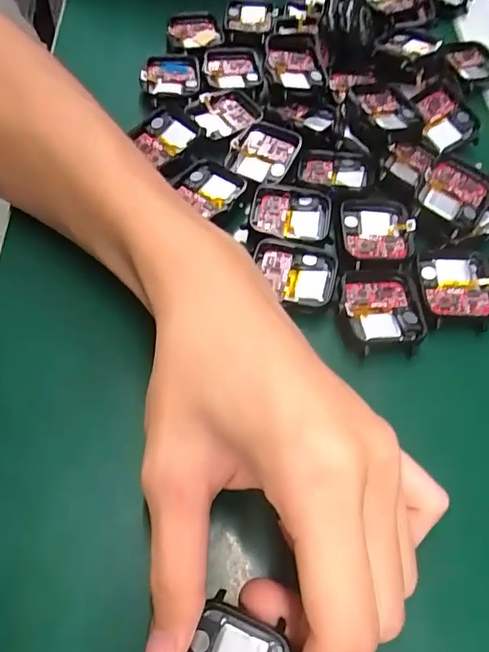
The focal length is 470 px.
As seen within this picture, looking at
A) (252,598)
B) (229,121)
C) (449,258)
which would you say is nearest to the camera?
(252,598)

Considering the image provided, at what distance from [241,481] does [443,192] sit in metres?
0.20

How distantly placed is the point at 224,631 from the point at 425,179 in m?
0.24

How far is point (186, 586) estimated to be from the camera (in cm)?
14.2

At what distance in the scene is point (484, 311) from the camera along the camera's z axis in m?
0.24

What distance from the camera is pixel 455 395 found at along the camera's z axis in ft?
0.75

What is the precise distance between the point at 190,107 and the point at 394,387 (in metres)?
0.21

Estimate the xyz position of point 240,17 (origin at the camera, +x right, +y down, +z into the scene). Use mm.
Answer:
(-5, -220, 389)

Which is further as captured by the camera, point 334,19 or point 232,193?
point 334,19

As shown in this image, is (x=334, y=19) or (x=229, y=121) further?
(x=334, y=19)

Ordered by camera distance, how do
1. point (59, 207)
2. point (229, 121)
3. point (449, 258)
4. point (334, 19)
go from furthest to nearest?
point (334, 19) > point (229, 121) > point (449, 258) > point (59, 207)

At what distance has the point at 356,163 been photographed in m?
0.30

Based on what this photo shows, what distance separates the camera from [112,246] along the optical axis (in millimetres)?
204

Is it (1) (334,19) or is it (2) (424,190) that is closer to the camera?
(2) (424,190)

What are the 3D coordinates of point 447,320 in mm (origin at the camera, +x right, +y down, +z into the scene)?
(98, 0, 239)

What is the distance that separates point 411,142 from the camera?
30.3 centimetres

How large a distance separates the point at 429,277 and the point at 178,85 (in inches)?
8.04

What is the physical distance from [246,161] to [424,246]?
0.371ft

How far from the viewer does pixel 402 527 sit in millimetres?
150

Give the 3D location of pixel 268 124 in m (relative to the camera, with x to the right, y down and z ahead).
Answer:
(0.012, -0.115, 0.305)

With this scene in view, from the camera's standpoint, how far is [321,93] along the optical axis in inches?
12.77

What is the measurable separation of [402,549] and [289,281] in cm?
13.9

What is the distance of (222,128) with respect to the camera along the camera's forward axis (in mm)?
310
